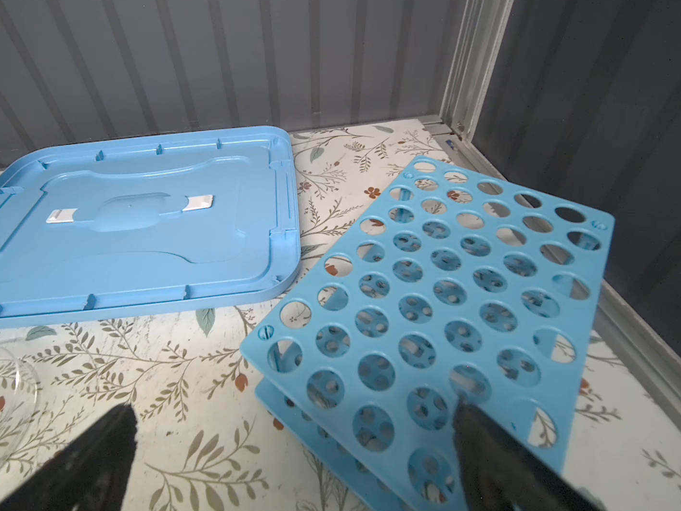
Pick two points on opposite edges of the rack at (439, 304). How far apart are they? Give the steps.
True size ≈ 21.5 cm
Edge pixels: (336, 476), (590, 207)
Size in pixels = √((590 - 336)² + (476 - 207)²) = 370 px
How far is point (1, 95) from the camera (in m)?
0.403
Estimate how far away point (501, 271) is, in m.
0.178
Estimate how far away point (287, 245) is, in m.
0.276
